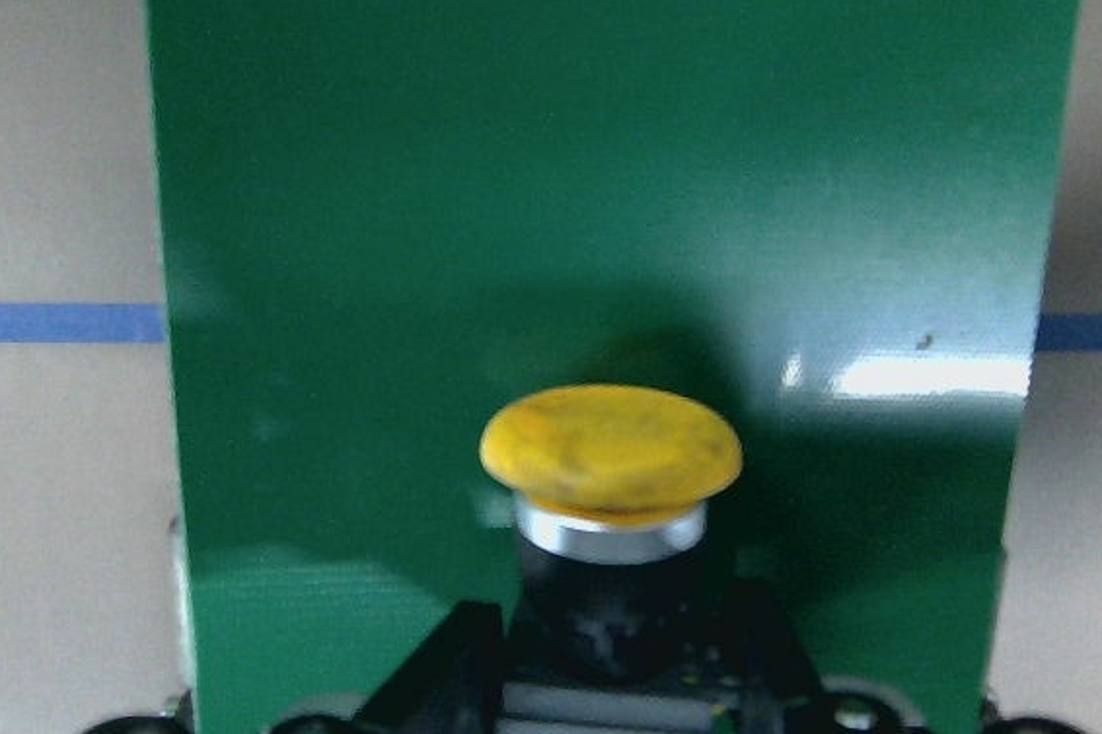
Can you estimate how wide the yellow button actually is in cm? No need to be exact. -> 2 centimetres
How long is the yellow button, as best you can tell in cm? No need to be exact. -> 4 centimetres
